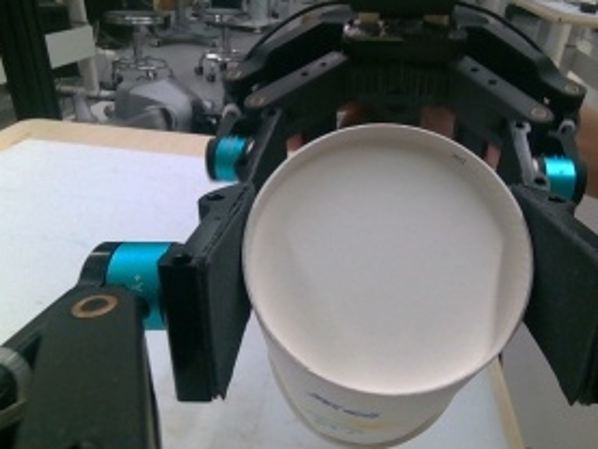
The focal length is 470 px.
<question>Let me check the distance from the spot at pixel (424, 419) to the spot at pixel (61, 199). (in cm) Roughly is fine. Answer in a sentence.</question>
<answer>The actual distance between the spot at pixel (424, 419) and the spot at pixel (61, 199) is close to 47 cm.</answer>
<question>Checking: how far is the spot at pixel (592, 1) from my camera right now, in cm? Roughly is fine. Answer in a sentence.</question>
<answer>The camera sees the spot at pixel (592, 1) at a depth of 265 cm.</answer>
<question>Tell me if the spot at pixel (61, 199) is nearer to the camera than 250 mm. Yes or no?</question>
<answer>No.</answer>
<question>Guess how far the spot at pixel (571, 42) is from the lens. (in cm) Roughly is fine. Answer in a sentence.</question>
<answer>The spot at pixel (571, 42) is at a depth of 315 cm.</answer>
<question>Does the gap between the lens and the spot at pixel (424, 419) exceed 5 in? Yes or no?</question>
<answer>No.</answer>
